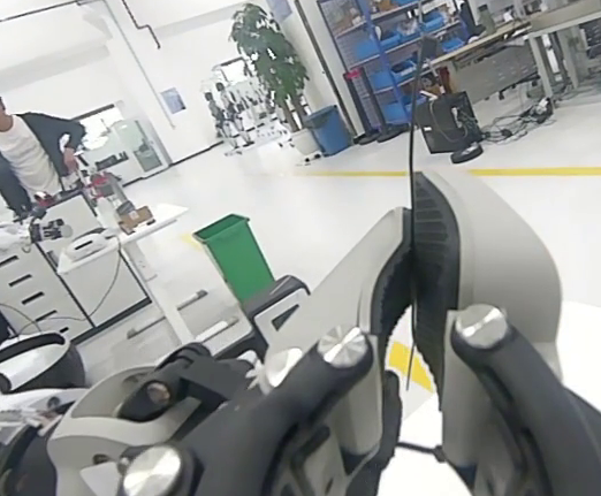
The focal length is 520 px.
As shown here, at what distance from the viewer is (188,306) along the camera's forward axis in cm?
318.1

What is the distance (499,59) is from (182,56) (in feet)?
13.53

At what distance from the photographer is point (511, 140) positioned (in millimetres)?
3382

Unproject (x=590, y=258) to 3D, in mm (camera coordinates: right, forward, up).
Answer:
(1088, 1744, -41)

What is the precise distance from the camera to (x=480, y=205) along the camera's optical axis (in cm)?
10.1

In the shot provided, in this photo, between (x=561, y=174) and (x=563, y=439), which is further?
(x=561, y=174)

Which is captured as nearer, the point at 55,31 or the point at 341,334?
the point at 341,334

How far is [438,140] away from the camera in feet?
12.28

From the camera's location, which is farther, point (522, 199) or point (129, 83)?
point (129, 83)

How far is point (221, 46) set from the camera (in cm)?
650.6

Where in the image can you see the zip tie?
(411, 153)

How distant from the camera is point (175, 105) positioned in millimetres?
6646

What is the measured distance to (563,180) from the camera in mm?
2423

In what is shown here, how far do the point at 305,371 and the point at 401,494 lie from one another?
1.268 feet

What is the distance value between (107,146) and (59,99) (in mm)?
825

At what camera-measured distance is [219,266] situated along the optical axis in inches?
105.40

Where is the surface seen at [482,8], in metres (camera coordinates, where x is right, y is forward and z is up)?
(1.446, 3.690, 1.899)

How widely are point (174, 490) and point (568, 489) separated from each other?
1.98 inches
